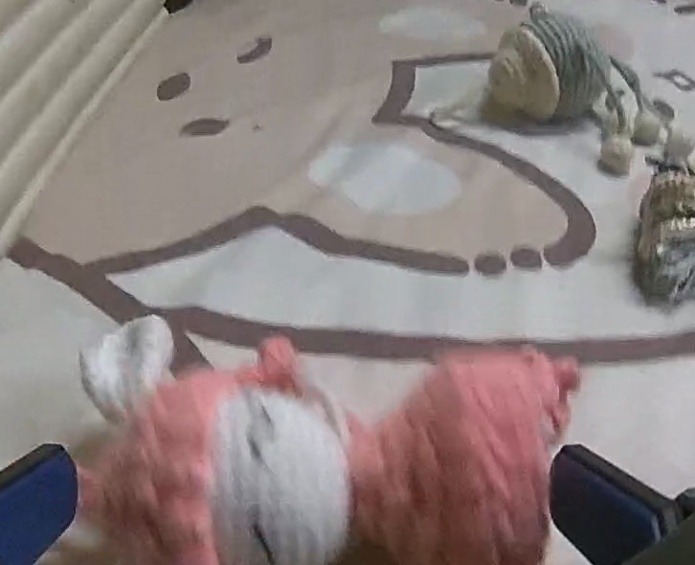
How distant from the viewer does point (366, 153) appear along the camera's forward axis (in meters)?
0.30

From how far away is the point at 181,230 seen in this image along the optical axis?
0.871ft

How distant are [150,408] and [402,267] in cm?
12.4

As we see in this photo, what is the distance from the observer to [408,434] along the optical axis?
153 millimetres

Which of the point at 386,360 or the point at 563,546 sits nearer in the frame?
the point at 563,546

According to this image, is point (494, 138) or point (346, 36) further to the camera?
point (346, 36)

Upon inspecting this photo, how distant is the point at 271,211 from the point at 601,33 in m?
0.27

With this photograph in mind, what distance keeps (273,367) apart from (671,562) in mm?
130

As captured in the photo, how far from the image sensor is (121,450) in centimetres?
14.8

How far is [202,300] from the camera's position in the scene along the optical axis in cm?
23.8

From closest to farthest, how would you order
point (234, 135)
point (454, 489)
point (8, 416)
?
point (454, 489)
point (8, 416)
point (234, 135)

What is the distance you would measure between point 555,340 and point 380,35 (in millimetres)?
235

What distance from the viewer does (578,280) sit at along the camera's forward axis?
0.25 metres

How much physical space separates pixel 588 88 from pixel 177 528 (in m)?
0.27

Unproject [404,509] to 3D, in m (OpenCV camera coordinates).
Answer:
(0.012, 0.048, 0.146)

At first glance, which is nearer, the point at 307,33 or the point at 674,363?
the point at 674,363

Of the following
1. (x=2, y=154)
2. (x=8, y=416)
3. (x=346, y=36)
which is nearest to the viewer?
(x=8, y=416)

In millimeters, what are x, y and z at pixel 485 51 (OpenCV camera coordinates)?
(78, -129, 382)

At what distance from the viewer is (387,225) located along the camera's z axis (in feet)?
0.87

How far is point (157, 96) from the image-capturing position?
342mm

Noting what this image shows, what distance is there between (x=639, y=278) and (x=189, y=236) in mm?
168

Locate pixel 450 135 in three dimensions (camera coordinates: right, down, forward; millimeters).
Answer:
(46, -66, 314)

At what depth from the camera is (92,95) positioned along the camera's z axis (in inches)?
13.67
